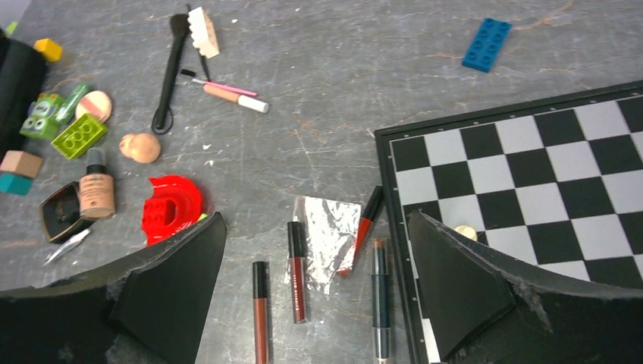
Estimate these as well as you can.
The depth at pixel x=209, y=296 is 13.0 centimeters.
Pixel x=582, y=39 appears at a camera distance of 35.6 centimeters.
Along the camera's viewing axis, pixel x=536, y=270 is 8.5 centimeters out.
In this image, the depth of pixel x=30, y=145 is roughly 50.7 centimeters.
Pixel x=329, y=135 has a depth from the camera of 39.2 centimeters.
distance from pixel x=536, y=270 to pixel x=192, y=349 is roughly 11.0 centimeters
A string stretched from pixel x=30, y=145 to pixel x=388, y=179 would measure 55.2 centimeters.
The distance from the camera to pixel x=192, y=349 is 11.3 centimeters.
